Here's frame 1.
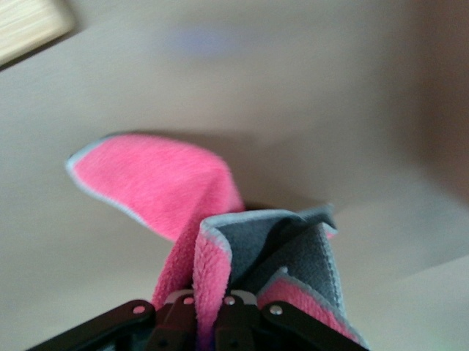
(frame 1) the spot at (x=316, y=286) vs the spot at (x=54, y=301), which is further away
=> the spot at (x=54, y=301)
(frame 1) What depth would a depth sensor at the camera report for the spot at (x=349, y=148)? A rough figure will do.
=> 22 cm
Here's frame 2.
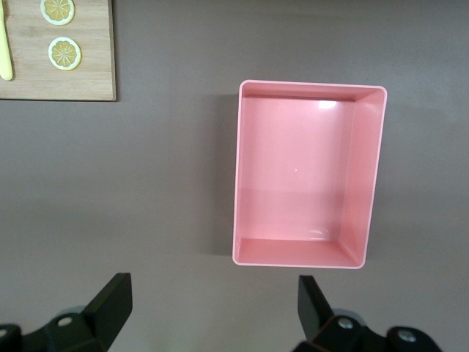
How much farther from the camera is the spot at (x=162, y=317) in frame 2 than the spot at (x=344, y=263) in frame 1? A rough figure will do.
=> 36 cm
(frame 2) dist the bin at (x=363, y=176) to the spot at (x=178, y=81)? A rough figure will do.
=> 39 cm
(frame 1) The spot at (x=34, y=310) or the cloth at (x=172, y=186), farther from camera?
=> the spot at (x=34, y=310)
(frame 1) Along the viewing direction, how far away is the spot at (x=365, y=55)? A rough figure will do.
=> 19 cm
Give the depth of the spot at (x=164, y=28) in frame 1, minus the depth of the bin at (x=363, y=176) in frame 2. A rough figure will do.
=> -35 cm
